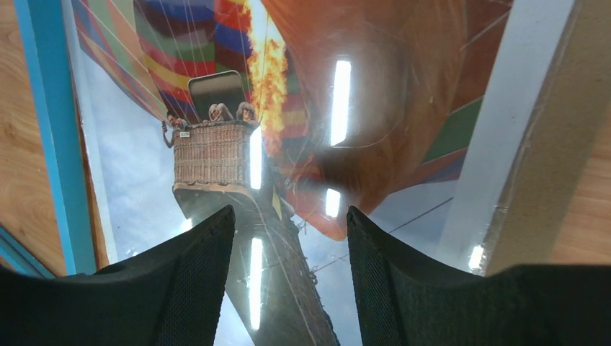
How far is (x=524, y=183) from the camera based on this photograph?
0.384 feet

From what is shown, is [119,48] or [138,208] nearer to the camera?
[119,48]

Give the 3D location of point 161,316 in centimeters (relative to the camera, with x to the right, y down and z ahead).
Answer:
(-3.3, 3.4, 7.3)

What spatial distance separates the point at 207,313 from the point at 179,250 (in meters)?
0.031

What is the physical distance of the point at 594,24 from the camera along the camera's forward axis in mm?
95

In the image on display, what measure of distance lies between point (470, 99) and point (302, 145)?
7.8 centimetres

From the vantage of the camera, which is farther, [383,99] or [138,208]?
[138,208]

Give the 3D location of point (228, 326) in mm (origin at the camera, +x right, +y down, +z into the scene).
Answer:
(-60, 125, 248)

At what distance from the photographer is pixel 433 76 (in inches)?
4.77

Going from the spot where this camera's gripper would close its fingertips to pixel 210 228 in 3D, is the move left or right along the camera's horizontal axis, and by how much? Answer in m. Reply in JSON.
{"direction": "left", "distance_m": 0.027}

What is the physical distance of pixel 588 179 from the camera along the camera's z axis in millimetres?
111

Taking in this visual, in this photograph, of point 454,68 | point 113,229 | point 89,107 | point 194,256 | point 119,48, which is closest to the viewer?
point 194,256

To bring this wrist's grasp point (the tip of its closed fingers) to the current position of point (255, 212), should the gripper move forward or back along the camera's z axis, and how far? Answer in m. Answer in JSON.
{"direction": "forward", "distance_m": 0.043}

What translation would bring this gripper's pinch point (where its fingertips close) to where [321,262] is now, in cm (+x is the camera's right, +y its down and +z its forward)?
(1.7, 3.3, 2.9)

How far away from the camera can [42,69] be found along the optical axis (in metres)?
0.234

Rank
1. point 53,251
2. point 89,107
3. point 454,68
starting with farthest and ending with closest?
point 53,251
point 89,107
point 454,68

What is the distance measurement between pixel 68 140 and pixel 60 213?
0.084 meters

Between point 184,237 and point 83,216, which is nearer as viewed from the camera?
point 184,237

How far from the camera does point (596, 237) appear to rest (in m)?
0.115

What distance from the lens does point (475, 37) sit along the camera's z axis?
110mm

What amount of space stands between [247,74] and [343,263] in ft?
0.376

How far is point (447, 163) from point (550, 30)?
0.055 meters

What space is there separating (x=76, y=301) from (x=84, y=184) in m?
0.295

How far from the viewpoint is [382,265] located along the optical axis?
0.079 metres

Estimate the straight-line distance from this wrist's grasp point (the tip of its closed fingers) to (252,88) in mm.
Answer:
69

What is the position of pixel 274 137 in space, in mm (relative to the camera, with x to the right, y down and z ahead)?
(-15, -18, 168)

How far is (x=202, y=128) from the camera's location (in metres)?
0.193
